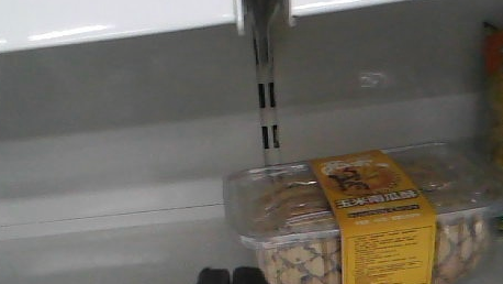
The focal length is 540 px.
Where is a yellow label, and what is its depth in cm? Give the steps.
Location: (387, 221)
Endpoints: (342, 234), (435, 213)
Span in the image = sqrt((435 - 342)^2 + (234 - 213)^2) = 95 px
Actual span ≈ 7.2 cm
Distance from the camera = focal length * actual span / span in the image = 540 * 7.2 / 95 = 40.9 cm
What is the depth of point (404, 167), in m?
0.49
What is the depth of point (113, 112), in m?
0.61
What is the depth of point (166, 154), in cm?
63.0
